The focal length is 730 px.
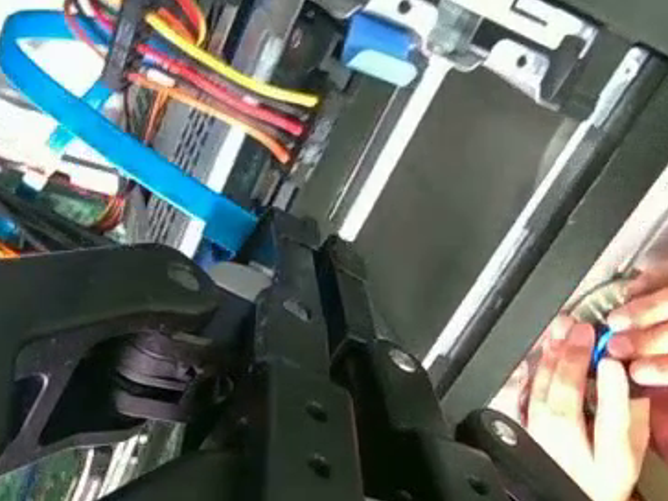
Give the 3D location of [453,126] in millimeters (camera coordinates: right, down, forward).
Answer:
(42, -43, 268)

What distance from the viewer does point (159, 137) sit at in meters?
0.251

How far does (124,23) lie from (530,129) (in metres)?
0.119

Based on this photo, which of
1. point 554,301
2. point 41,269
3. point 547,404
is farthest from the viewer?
point 547,404

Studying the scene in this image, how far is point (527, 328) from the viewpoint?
0.217 meters

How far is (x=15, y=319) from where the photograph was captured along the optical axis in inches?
3.18

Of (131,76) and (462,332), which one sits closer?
(131,76)

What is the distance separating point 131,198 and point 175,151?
4.4cm

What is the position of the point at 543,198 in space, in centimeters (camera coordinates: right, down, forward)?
(5.5, -1.4, 20.2)

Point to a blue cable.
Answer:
(129, 144)

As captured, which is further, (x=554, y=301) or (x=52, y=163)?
(x=52, y=163)

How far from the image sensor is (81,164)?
307mm

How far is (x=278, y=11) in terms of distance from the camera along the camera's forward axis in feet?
0.591

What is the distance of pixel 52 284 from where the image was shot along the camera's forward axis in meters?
0.090

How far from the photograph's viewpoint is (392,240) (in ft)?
0.944

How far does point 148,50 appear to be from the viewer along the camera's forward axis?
6.57 inches

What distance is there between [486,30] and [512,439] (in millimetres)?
106

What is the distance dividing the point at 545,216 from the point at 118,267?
13.5 cm
